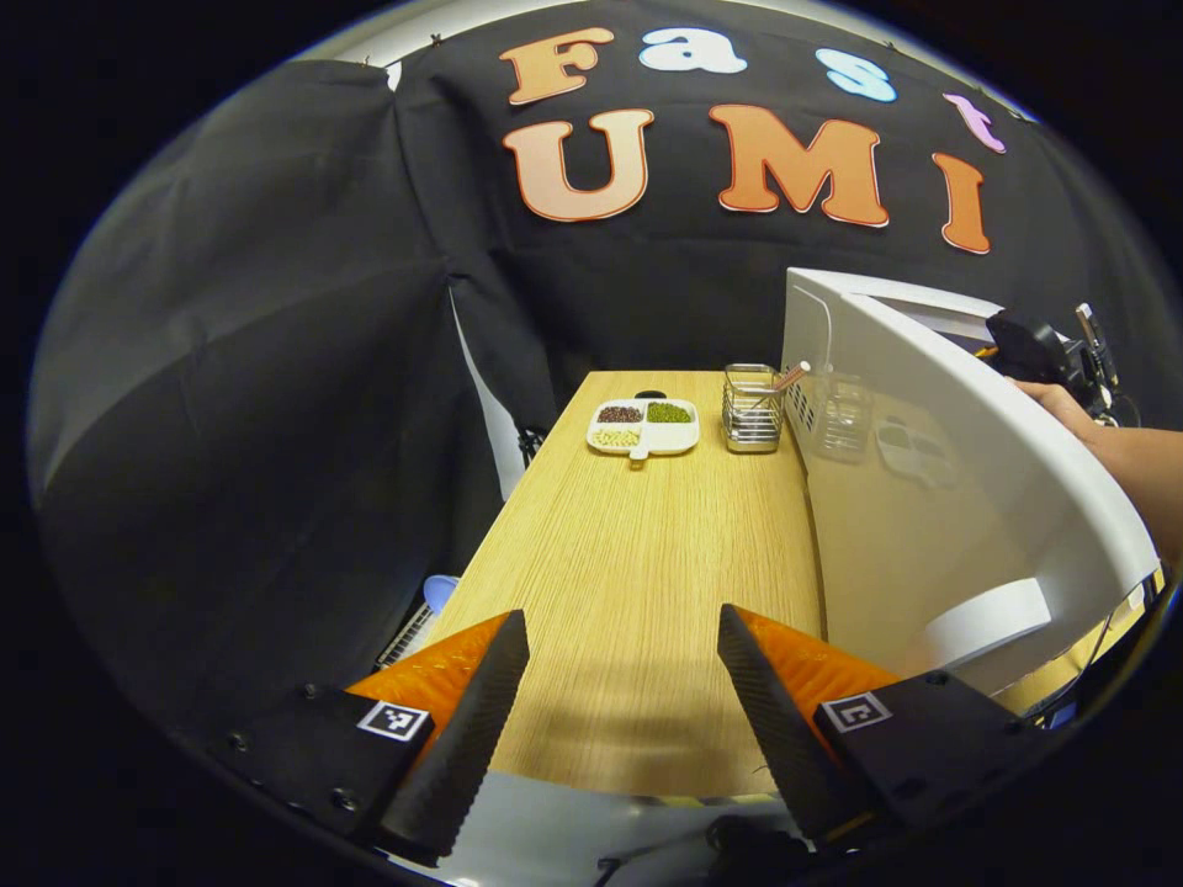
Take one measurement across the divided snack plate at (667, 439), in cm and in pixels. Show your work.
Real size ≈ 16.4 cm
Edges: (586, 431), (697, 428)
Size in pixels = sqrt((697 - 586)^2 + (431 - 428)^2) = 111 px
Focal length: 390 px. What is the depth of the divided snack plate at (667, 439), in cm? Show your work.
Depth = focal length * real size / size in pixels = 390 * 16.4 / 111 = 57.6 cm
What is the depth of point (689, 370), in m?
0.87
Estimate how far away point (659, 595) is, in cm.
32.8
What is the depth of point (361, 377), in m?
0.60
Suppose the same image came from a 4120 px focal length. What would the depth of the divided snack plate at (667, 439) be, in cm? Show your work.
Depth = focal length * real size / size in pixels = 4120 * 16.4 / 111 = 608.7 cm
